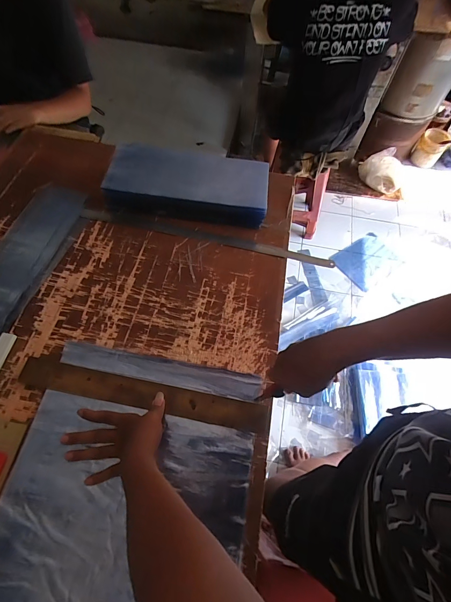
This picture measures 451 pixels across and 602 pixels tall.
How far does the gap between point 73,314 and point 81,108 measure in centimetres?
93.4

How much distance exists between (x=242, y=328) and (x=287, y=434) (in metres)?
0.94

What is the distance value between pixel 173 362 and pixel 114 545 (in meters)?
0.28

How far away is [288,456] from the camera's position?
1.32m

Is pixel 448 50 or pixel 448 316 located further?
pixel 448 50

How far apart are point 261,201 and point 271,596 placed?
87.4cm

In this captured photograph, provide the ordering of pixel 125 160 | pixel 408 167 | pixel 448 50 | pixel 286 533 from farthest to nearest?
pixel 408 167
pixel 448 50
pixel 125 160
pixel 286 533

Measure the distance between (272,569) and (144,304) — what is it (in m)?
0.69

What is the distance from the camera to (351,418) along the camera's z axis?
1.39m

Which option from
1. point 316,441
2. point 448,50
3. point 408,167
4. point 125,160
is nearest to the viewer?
point 125,160

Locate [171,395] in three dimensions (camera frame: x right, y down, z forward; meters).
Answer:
(-0.097, 0.168, 0.543)

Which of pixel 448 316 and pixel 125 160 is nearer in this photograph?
pixel 448 316

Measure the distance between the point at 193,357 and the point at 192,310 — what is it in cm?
10.0

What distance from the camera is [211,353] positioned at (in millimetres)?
602

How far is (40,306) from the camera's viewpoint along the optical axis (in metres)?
0.62

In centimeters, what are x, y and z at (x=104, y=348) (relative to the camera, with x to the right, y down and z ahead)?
(-22.8, 8.9, 57.4)

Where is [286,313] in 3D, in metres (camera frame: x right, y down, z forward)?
(0.333, 0.068, 1.653)

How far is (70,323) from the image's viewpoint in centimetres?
60.9

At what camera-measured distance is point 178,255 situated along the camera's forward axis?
2.303 ft

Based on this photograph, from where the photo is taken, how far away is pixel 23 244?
695 millimetres

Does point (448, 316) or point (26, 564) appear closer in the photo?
point (448, 316)

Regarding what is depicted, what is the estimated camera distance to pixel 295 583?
69.7cm

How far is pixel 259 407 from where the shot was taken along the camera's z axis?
21.56 inches
